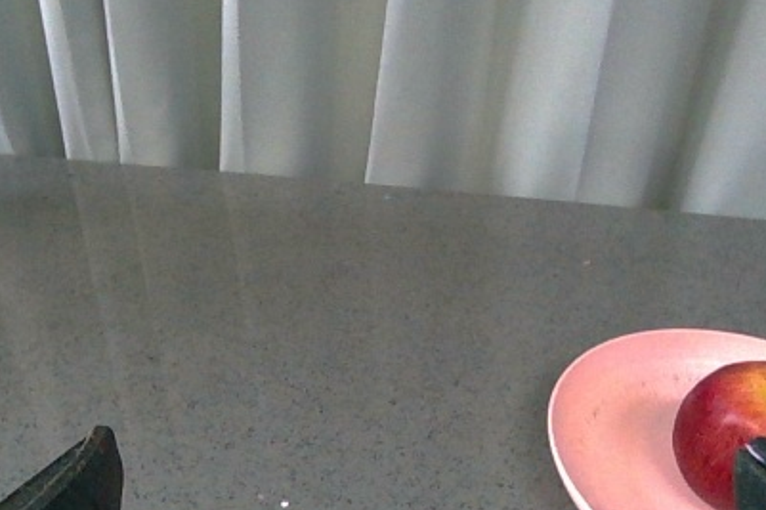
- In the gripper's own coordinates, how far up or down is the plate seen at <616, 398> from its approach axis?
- down 217 millimeters
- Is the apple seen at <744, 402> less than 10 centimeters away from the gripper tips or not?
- no
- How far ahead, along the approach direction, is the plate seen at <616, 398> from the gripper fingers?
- 297 millimeters
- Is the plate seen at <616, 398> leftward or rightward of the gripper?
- right
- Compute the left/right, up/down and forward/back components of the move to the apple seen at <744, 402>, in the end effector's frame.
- right 187 millimeters, down 163 millimeters, forward 222 millimeters
